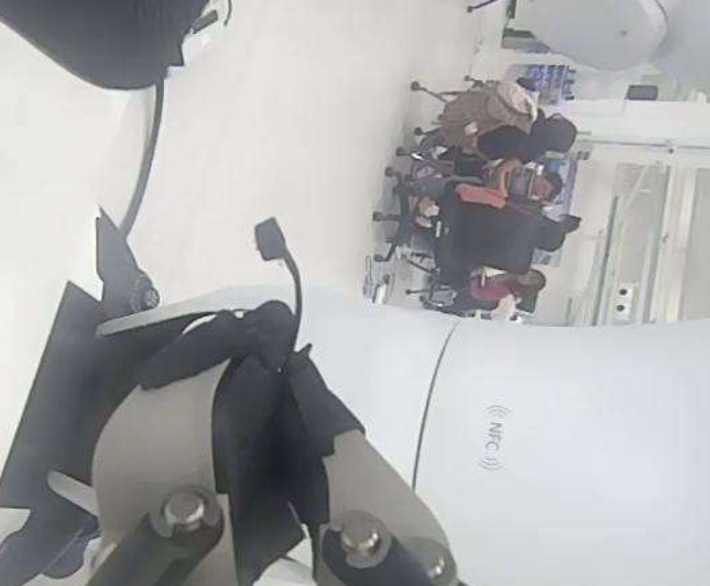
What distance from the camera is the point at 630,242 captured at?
192.42 inches

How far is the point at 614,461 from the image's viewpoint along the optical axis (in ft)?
1.091

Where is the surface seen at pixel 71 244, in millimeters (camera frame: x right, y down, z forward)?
(-169, -26, 347)

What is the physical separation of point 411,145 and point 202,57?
2.717 metres

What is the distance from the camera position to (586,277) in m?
4.906

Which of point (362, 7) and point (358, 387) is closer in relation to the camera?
point (358, 387)

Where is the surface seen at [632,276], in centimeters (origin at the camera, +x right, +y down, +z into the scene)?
(200.4, -6.4, 481.4)

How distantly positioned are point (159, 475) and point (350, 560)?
3.7cm

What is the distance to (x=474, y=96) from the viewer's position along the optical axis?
13.112ft

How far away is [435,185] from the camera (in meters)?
3.971

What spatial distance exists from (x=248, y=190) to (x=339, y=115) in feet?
3.091

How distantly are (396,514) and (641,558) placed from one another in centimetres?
27.6

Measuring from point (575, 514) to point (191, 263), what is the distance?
1632 mm

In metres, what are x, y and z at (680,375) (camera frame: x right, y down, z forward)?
(0.175, 0.049, 0.350)

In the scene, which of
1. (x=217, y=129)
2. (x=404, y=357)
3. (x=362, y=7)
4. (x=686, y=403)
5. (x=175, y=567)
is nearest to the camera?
(x=175, y=567)

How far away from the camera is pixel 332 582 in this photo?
85mm

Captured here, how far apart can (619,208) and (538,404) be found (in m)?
5.007

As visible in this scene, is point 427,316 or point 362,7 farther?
point 362,7

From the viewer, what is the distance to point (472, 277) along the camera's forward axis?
406.4 cm

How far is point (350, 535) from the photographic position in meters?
0.088

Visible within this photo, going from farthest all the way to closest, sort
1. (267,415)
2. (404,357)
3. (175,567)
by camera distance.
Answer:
1. (404,357)
2. (267,415)
3. (175,567)

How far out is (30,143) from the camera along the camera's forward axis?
314 millimetres

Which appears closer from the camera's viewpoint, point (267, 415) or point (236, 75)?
point (267, 415)
